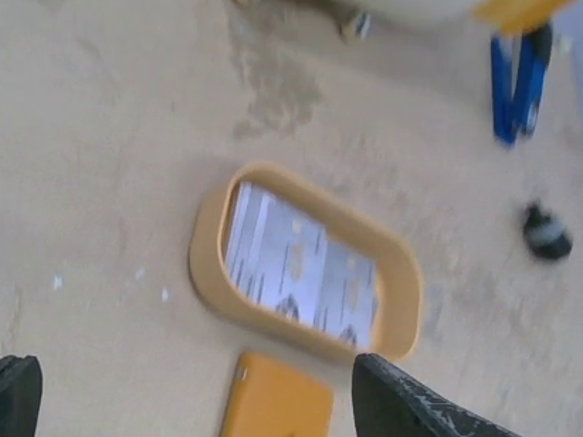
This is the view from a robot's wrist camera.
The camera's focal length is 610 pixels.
How far does the camera sit from the point at (x=16, y=169)?
(1) 25 cm (2) 34 cm
(2) 34 cm
Depth-wise, which is further back, the point at (x=78, y=101) or the point at (x=444, y=138)?
(1) the point at (x=78, y=101) (2) the point at (x=444, y=138)
(2) the point at (x=444, y=138)
how far away is the point at (x=387, y=388) from the camera in this shot
(1) 12 cm (2) 53 cm (3) 25 cm
(1) 12 cm
